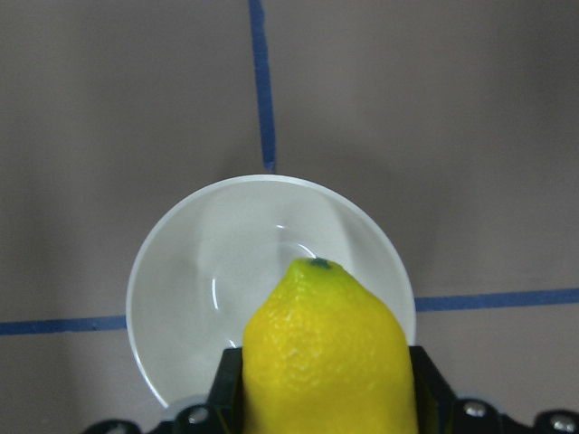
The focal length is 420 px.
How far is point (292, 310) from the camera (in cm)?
13.8
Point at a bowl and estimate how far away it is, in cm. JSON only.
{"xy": [199, 271], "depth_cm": 27.1}
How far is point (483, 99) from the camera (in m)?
0.262
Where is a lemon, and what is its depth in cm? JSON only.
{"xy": [331, 353], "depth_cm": 12.8}
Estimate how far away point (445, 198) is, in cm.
27.0
